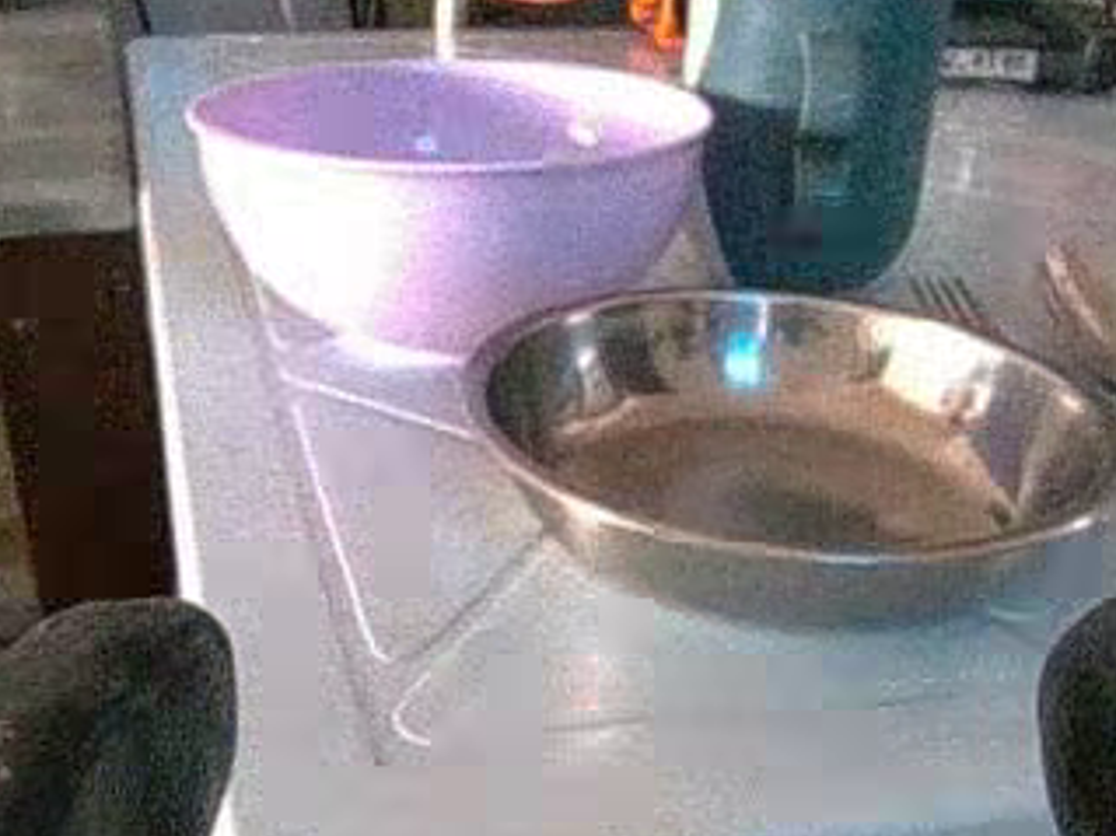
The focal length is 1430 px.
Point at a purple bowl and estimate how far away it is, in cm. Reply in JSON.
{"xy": [428, 204], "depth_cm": 33.5}
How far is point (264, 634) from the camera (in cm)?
27.1
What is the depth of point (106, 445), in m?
0.612
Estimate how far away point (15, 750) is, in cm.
7.3
